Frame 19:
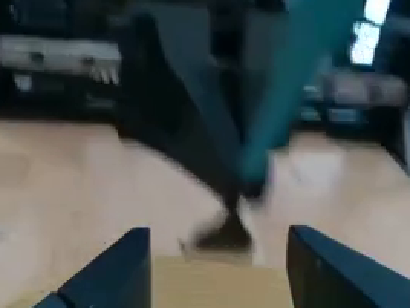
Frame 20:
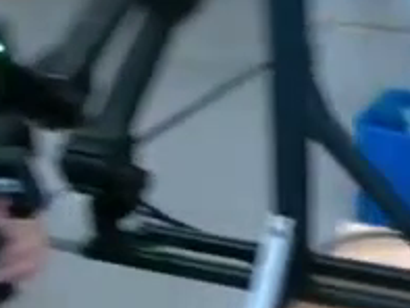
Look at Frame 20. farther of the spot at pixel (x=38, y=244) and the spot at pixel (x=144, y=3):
spot at pixel (x=144, y=3)
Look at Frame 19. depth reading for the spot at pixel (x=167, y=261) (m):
0.352
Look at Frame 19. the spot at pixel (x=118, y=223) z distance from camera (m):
0.386
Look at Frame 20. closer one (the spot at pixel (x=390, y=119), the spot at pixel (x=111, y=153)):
spot at pixel (x=111, y=153)
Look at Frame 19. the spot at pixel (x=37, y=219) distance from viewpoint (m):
0.376
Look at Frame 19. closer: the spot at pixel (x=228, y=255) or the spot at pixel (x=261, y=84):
spot at pixel (x=261, y=84)
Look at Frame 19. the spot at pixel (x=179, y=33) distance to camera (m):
0.179
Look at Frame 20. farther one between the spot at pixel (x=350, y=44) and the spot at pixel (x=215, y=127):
spot at pixel (x=350, y=44)
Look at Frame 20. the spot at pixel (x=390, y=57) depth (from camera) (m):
3.970
